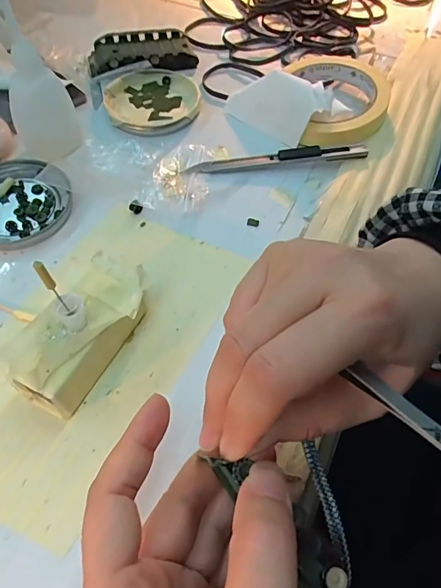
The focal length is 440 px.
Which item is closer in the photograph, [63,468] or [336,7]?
[63,468]

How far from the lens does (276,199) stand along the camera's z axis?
1.057 ft

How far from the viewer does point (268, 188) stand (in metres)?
0.328

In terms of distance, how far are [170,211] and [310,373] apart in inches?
7.87

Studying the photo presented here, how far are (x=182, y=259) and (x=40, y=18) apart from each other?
0.345 metres

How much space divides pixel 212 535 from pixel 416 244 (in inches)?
6.36

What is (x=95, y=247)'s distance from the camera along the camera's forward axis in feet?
0.971

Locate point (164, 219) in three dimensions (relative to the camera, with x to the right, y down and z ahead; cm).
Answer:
(-3.9, -5.3, 30.7)

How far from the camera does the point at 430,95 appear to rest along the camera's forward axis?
38.9 cm

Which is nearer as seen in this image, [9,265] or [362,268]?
[362,268]

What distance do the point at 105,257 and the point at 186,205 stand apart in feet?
0.272

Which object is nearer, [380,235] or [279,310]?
[279,310]

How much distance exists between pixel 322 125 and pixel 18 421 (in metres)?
0.292

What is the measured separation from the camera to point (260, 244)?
0.982ft

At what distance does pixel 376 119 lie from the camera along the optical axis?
0.340 metres

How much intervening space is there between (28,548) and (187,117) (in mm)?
315

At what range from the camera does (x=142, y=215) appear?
30.7cm

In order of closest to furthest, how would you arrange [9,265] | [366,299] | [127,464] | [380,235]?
[366,299], [127,464], [380,235], [9,265]

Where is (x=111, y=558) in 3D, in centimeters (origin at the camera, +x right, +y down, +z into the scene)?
(-3.7, 9.0, 14.9)

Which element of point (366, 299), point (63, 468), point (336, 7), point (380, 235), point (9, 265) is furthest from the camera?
point (336, 7)

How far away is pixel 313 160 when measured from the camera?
0.333 metres

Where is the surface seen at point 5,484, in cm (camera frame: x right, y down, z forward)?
(-10.6, 9.4, 21.4)

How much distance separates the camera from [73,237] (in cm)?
30.0
